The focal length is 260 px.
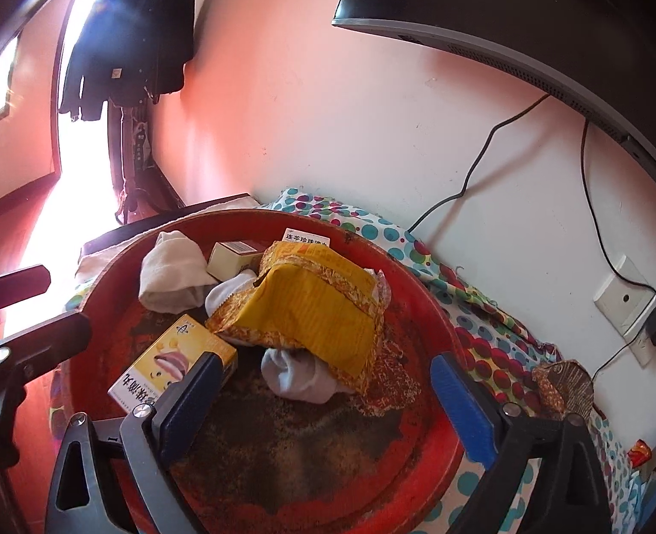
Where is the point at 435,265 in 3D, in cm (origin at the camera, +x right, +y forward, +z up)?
(16.7, 38.5, 0.4)

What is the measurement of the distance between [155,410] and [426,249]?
0.406m

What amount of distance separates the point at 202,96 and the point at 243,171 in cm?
40.0

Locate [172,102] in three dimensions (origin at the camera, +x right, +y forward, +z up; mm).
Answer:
(-721, 898, 782)

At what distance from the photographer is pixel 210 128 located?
741 millimetres

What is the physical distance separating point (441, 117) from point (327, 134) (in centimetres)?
22.8

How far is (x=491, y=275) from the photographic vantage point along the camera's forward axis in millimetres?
359

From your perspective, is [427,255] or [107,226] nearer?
[427,255]

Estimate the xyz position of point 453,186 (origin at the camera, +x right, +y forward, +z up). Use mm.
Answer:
(191, 358, 125)

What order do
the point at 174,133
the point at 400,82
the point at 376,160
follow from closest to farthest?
the point at 400,82 < the point at 376,160 < the point at 174,133

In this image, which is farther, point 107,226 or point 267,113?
point 107,226

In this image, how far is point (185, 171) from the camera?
963 mm

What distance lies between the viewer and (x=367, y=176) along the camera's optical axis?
451mm

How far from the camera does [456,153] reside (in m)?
0.337

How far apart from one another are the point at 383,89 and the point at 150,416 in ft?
1.606

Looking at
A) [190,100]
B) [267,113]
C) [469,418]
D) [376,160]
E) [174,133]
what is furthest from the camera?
[174,133]

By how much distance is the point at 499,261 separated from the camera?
1.124 ft

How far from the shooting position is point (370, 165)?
44.0cm

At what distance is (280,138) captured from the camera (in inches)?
21.79

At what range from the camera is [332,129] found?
0.461 meters

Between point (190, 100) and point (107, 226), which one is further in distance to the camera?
point (107, 226)

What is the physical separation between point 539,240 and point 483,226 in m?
0.093

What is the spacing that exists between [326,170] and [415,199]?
19.3cm
